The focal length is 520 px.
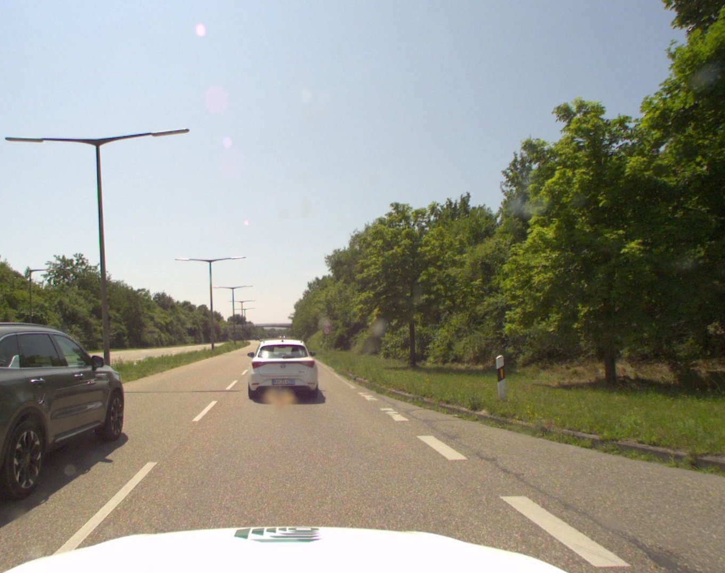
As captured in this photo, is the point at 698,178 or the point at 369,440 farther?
the point at 698,178

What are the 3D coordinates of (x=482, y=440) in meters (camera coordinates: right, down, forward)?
(1.63, 2.20, 7.72)

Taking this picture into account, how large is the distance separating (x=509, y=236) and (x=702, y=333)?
40.6ft

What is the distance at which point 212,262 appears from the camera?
158 feet

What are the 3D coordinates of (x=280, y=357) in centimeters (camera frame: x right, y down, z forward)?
(-194, 160, 1148)

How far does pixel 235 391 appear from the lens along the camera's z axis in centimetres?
1414

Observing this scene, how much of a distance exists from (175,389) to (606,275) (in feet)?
38.8

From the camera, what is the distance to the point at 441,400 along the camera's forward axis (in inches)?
434

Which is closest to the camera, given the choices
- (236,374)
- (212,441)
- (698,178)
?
(212,441)

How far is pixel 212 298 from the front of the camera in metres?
47.7

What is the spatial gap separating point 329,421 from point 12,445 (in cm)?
571

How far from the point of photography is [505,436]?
794 centimetres

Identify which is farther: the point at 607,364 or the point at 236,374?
the point at 236,374

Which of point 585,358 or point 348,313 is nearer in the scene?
point 585,358

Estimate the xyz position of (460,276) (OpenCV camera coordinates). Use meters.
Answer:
(4.37, -0.37, 26.18)

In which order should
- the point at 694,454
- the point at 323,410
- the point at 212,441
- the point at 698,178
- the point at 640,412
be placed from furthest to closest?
the point at 698,178
the point at 323,410
the point at 640,412
the point at 212,441
the point at 694,454

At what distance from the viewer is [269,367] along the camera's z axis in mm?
11424

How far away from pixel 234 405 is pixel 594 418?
6.97 m

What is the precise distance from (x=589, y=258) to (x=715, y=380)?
14.9ft

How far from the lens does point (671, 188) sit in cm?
1452

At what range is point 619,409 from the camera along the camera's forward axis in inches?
358

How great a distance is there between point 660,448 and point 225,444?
5421 mm

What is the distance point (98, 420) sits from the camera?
256 inches
